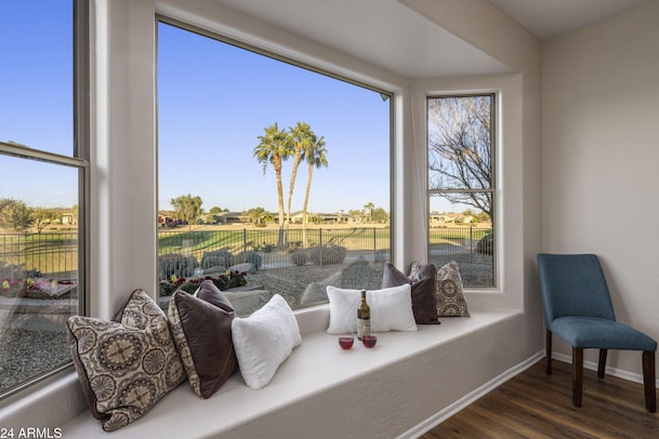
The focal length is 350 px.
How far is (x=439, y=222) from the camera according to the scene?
3043 mm

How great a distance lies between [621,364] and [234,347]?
2.92m

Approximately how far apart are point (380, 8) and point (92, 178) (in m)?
1.74

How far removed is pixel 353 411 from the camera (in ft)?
5.69

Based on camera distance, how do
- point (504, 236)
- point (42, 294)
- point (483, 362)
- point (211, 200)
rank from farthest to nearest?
1. point (504, 236)
2. point (483, 362)
3. point (211, 200)
4. point (42, 294)

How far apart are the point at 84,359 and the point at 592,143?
3.54 m

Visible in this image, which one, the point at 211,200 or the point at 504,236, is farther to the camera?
the point at 504,236

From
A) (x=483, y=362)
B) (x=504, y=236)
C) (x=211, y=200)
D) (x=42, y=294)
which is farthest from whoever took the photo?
(x=504, y=236)

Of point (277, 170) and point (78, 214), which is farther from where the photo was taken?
point (277, 170)

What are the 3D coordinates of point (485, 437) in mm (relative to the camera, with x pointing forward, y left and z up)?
(1991, -882, -1235)

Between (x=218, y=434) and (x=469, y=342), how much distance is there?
173cm

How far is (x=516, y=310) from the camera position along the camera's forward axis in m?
2.90

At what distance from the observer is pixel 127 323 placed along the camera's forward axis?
1.52 meters

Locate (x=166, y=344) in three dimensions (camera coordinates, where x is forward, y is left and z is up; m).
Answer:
(1.51, 0.70, -0.53)

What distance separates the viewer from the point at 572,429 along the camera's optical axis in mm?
2039

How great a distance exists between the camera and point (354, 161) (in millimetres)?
2784

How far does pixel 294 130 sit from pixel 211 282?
1.17m

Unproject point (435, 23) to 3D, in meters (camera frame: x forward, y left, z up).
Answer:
(2.17, -0.65, 1.20)

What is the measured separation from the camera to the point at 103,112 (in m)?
1.59

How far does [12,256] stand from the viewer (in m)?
1.27

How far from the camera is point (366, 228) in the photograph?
9.40 feet

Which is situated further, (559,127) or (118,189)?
(559,127)

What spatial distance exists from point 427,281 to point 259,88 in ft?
5.83
